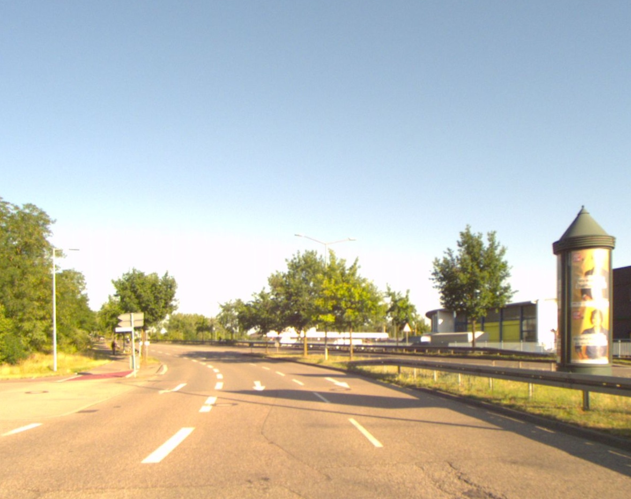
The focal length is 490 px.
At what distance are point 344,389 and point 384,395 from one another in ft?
8.72

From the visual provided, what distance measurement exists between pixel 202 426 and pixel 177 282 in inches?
1293

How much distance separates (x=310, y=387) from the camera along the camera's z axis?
18.2 metres

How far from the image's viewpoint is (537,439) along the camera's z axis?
301 inches

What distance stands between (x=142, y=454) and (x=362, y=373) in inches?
639

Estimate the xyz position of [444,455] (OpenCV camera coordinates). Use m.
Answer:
(1.93, 3.04, 6.83)

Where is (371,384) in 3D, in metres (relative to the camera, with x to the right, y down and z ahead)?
(2.20, 5.24, 18.38)

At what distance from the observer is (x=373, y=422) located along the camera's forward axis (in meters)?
10.0

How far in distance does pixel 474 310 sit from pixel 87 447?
110 ft

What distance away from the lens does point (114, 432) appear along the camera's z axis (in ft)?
31.0

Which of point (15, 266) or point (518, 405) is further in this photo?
point (15, 266)

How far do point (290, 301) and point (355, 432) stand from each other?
39.1m

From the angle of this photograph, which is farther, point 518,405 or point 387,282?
point 387,282

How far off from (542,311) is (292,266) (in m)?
26.6

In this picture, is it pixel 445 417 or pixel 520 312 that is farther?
pixel 520 312

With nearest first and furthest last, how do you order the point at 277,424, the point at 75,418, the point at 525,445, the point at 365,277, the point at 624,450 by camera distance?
the point at 624,450
the point at 525,445
the point at 277,424
the point at 75,418
the point at 365,277

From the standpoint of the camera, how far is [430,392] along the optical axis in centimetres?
1434

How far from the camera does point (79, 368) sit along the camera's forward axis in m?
33.5

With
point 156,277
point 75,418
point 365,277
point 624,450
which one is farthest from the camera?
point 156,277

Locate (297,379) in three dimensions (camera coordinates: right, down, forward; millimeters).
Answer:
(-848, 6056, 22129)

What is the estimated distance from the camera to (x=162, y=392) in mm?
17437

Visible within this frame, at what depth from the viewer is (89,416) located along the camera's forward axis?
12.1 m

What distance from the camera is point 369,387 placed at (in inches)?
688
